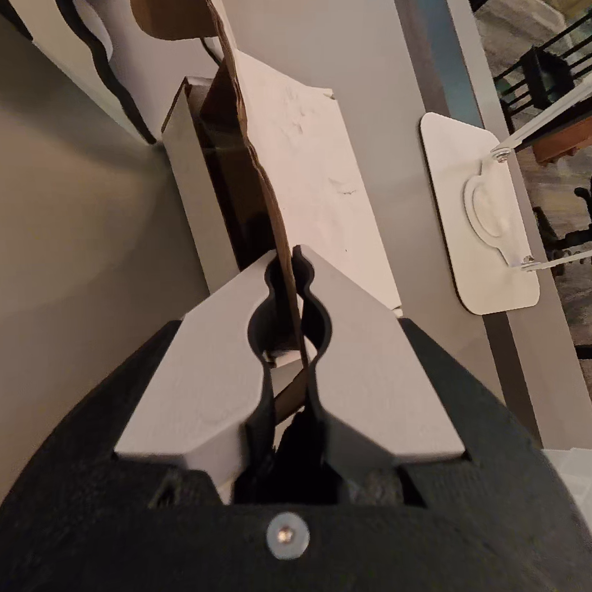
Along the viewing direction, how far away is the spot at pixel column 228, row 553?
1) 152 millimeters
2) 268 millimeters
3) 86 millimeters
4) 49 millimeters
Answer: 4) 49 millimeters
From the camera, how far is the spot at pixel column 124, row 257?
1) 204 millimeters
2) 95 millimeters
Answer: 1) 204 millimeters
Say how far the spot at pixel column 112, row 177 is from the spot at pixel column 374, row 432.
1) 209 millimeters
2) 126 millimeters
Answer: 1) 209 millimeters
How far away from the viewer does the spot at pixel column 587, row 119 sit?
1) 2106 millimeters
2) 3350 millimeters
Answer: 1) 2106 millimeters
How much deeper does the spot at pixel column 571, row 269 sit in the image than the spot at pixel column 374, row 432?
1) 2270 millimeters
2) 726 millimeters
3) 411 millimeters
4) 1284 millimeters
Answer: 1) 2270 millimeters
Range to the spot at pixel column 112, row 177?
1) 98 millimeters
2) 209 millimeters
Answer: 2) 209 millimeters
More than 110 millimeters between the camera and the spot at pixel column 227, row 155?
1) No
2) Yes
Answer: 2) Yes
